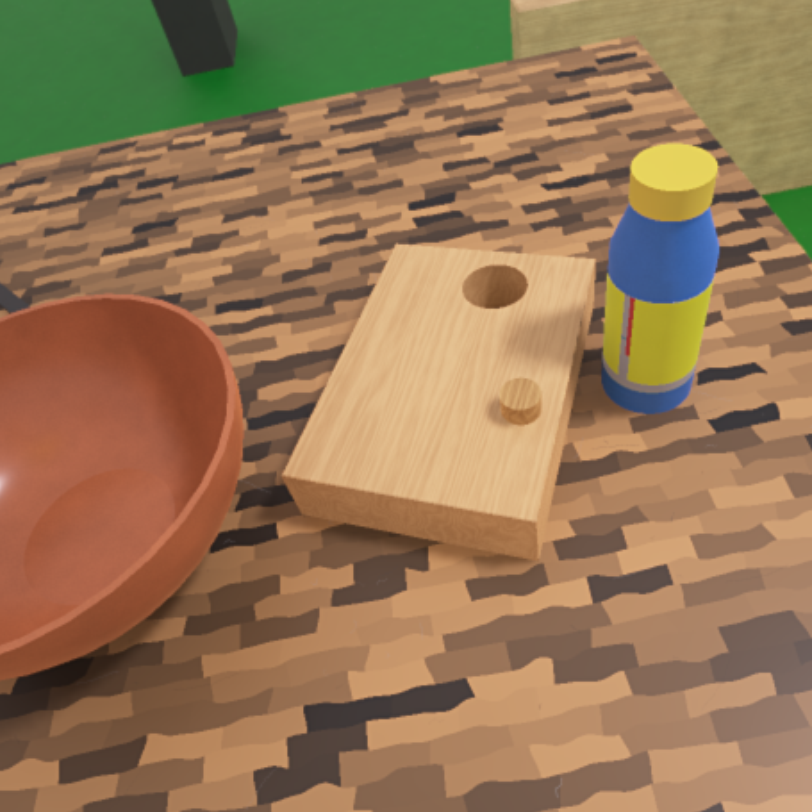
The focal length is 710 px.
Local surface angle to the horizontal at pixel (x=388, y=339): 0°
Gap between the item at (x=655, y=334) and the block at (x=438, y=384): 1.1 cm
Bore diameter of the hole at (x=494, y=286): 3.3 cm
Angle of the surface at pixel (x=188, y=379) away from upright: 29°
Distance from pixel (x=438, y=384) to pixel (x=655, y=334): 9.5 cm
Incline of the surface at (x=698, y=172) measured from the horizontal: 0°
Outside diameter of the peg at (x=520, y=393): 1.7 cm
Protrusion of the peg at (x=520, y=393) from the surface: 1.0 cm
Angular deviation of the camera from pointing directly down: 41°
